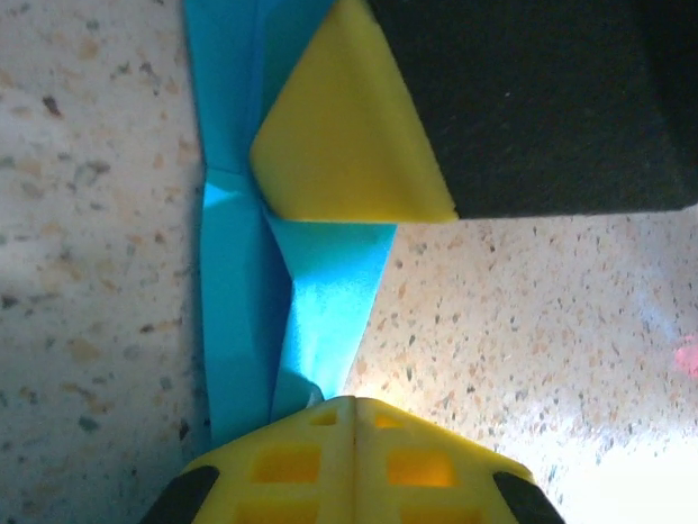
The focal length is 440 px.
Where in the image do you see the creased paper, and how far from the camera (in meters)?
[242,321], 0.085 meters

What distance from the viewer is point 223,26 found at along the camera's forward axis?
0.290ft

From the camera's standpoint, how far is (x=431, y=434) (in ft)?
0.242

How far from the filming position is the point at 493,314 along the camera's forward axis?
0.126 m

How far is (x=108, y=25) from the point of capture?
0.078 metres

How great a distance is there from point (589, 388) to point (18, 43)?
6.92 inches

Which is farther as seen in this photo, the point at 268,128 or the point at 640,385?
the point at 640,385

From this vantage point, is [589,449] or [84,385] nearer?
[84,385]

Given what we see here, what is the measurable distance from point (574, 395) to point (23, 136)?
16.1 cm

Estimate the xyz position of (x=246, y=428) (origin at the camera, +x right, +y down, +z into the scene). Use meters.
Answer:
(-0.020, 0.032, 0.084)

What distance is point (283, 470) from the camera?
7.2 centimetres

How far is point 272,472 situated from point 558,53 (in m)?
0.075

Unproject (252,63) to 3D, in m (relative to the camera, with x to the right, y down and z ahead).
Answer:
(-0.020, -0.042, 0.091)

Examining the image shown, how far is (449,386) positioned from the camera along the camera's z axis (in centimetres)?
11.4

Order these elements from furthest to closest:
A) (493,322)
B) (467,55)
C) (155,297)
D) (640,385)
(640,385)
(493,322)
(155,297)
(467,55)

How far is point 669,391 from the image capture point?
0.587ft

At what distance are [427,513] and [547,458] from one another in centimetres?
9.5

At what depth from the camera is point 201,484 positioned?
60mm
